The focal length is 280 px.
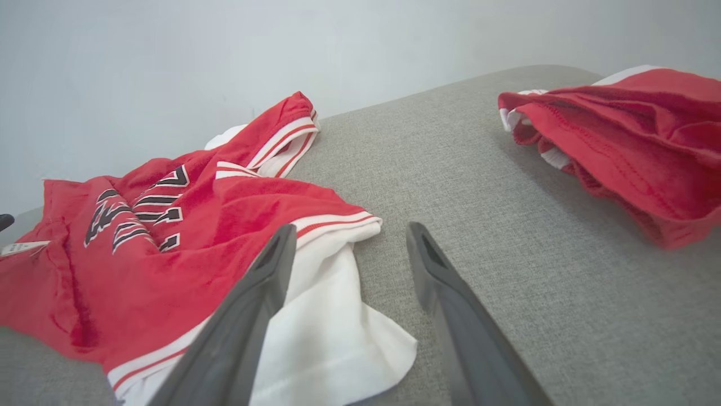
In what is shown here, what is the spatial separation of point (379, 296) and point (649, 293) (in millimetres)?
125

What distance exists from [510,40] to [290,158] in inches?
18.72

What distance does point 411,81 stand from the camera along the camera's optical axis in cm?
51.0

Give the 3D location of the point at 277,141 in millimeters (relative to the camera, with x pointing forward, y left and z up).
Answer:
(269, 82, 80)

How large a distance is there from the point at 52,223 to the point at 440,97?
414mm

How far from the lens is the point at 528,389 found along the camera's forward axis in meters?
0.05

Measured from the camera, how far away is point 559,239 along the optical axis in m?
0.15

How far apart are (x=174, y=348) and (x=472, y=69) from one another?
59.2 centimetres

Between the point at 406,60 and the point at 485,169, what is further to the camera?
the point at 406,60

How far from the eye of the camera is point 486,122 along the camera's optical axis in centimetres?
25.2

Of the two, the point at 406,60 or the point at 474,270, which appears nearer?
the point at 474,270

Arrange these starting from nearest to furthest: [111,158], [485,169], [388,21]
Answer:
[485,169] < [388,21] < [111,158]

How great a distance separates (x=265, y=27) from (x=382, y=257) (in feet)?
1.53

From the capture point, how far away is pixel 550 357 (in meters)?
0.11

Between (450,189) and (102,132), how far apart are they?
649mm

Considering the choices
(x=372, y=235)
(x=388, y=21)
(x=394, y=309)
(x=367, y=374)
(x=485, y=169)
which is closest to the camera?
(x=367, y=374)

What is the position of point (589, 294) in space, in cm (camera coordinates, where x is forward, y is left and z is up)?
(12.7, -10.7, -3.3)

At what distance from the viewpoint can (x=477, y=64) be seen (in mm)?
503

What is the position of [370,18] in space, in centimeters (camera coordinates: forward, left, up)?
(44.5, -1.4, 33.6)

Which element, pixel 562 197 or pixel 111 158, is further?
pixel 111 158

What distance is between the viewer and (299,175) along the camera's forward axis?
251 mm

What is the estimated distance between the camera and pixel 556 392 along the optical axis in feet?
0.34

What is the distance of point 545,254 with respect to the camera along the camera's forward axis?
14.5 centimetres
